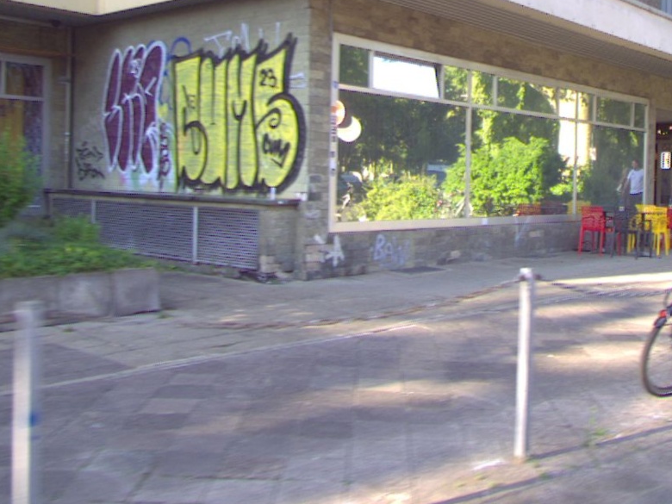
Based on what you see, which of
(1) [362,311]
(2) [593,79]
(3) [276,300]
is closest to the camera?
(1) [362,311]

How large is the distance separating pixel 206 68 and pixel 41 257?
4.85 m

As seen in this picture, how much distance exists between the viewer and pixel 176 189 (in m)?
12.0

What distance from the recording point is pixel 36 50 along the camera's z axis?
13373 millimetres

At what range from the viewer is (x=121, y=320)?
24.6 feet

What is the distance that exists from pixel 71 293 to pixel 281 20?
461cm

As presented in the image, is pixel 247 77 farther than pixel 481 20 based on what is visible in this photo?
No

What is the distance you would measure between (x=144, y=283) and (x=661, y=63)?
11774 mm

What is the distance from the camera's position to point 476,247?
13061 mm

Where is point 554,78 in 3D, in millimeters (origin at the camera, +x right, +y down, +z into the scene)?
(3769, -2863, 14457)

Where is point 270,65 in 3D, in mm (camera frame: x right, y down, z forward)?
(-813, -2250, 10585)

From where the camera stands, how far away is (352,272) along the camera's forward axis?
10901mm

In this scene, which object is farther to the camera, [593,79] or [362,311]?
[593,79]

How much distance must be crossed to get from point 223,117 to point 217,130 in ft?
0.68

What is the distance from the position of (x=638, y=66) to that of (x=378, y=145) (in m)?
6.49

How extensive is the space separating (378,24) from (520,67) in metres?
3.59

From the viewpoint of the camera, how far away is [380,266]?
11.4 meters

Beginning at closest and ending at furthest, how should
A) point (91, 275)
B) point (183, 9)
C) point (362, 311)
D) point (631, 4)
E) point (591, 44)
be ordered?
point (91, 275)
point (362, 311)
point (183, 9)
point (631, 4)
point (591, 44)

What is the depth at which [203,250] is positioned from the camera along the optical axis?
11.0m

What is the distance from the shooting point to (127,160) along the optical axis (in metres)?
12.9

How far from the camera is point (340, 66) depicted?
1064 centimetres

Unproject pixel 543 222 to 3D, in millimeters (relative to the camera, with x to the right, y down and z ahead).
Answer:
(3540, -487, 14475)

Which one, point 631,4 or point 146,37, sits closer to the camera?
point 146,37
